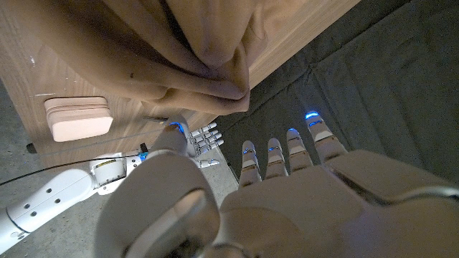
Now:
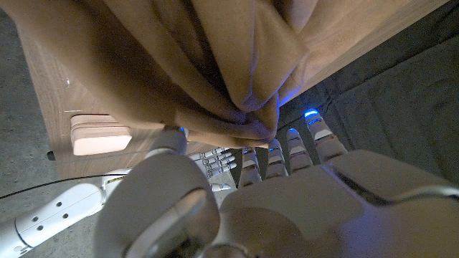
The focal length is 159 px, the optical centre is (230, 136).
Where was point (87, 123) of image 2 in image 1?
[62, 106]
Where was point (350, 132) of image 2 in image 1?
[329, 99]
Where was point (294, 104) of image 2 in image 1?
[277, 77]
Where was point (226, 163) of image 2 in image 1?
[214, 140]
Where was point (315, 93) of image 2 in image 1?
[296, 63]
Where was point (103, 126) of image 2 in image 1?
[81, 108]
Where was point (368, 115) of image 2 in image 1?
[345, 80]
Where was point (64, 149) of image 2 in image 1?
[44, 138]
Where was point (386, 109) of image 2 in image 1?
[361, 72]
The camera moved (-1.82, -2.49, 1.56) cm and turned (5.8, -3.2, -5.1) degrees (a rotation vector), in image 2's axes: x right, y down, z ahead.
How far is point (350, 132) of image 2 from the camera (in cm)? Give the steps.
Match in image 1: (329, 99)
Lens distortion: small
With the camera's turn undone = (329, 99) rotated by (-5.8, 3.2, 5.1) degrees = (342, 124)
Disparity in x = 342 − 350 = -8 px, too small to triangulate
Depth ≈ 65.5 cm
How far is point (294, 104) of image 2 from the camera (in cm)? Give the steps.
Match in image 1: (277, 77)
Lens distortion: small
With the camera's turn undone = (277, 77) rotated by (-5.8, 3.2, 5.1) degrees = (290, 98)
Disparity in y = 98 − 104 = -6 px, too small to triangulate
Depth ≈ 77.0 cm
